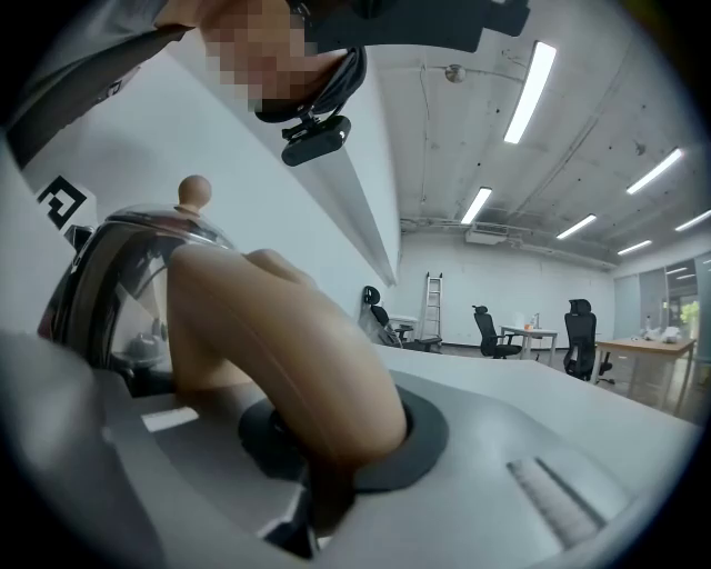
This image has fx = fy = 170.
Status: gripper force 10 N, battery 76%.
**Question:** I want the one farther from the camera, the spot at pixel (488, 311) or the spot at pixel (362, 302).
**Answer:** the spot at pixel (488, 311)

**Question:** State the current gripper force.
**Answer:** The gripper force is 10 N.

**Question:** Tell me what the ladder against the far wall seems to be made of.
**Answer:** The ladder looks like it is made of metal.

**Question:** Checking: how far is the spot at (292, 353) from my camera right now, in cm? Round it.
**Answer:** 6 cm

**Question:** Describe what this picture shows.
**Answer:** A fisheye view shows tan, curved gripper fingers beside a shiny rounded vessel with a knob on top, a person's blurred-out face or hand above, and a white-walled room with office chairs, tables and a ladder behind.

